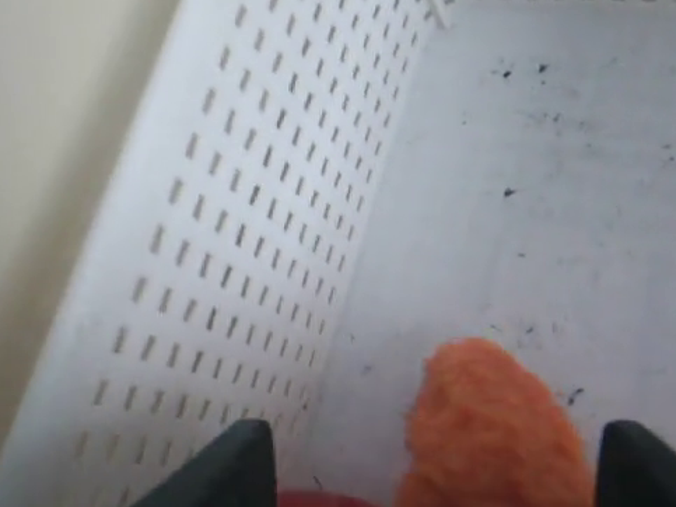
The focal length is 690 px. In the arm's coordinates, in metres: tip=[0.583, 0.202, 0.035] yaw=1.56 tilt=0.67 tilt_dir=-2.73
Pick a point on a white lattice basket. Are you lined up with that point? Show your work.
White lattice basket: pixel (612, 172)
Spot straight below the gripper: (483, 468)
Error right in the picture ≈ 0.029 m
Error up in the picture ≈ 0.078 m
Picture right, in the arm's axes = (cos(yaw), sin(yaw)) = (cos(1.56), sin(1.56)) = (0.011, 1.000)
Picture up, in the arm's axes = (-sin(yaw), cos(yaw)) = (-1.000, 0.011)
Move = error right × picture right + error up × picture up = 0.029 × (0.011, 1.000) + 0.078 × (-1.000, 0.011) = (-0.078, 0.030) m
New position = tip + move = (0.583, 0.202) + (-0.078, 0.030) = (0.505, 0.232) m
Length of the move = √((-0.078)² + 0.030²) = 0.084 m
Lined up (within 0.02 m)? 0.084 ≥ 0.02, so no
